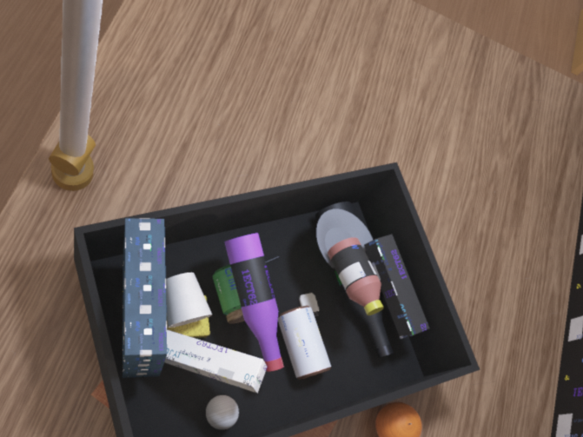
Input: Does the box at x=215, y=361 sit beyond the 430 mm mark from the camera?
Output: yes
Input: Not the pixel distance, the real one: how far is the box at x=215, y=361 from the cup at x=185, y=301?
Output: 114 mm
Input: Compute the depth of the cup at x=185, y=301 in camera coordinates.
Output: 1063 mm
